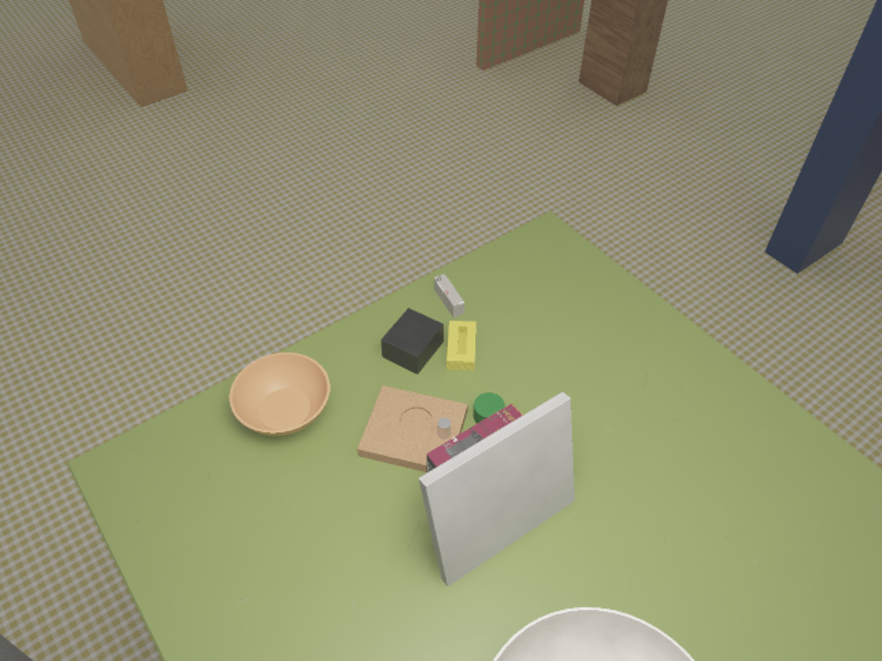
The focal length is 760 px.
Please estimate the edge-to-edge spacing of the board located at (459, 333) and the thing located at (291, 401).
14.3 centimetres
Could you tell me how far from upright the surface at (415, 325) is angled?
90°
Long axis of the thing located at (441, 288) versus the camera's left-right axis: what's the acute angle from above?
64°
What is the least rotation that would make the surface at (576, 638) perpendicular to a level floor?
21°
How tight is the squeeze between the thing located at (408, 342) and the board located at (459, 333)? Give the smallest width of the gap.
0.6 centimetres
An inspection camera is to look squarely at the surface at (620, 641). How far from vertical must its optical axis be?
74°
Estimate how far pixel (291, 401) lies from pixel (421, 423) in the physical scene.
15.6 centimetres
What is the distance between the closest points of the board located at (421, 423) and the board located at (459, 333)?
5.4 centimetres
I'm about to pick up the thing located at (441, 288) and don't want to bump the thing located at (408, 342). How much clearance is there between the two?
4.1 centimetres
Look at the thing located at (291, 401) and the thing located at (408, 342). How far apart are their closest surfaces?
7.9 centimetres
